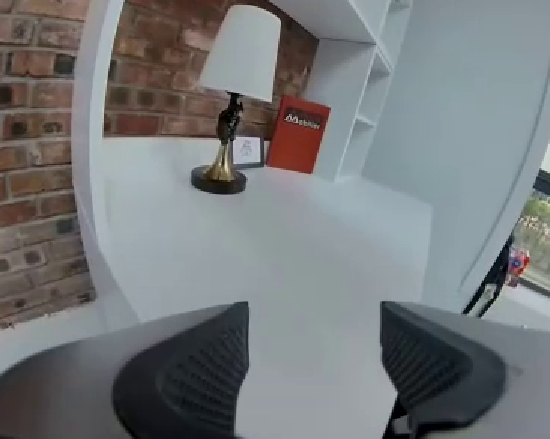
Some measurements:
- farther from camera: the red box near 301,136 or the spot at 236,361?
- The red box near 301,136
- Depth of the spot at 232,23 from the viewer?
- 33.9 centimeters
- the camera and the spot at 250,247 more than 80 centimeters apart? (yes/no)
- No
- What's the depth to the spot at 484,112?
- 76.3 centimeters
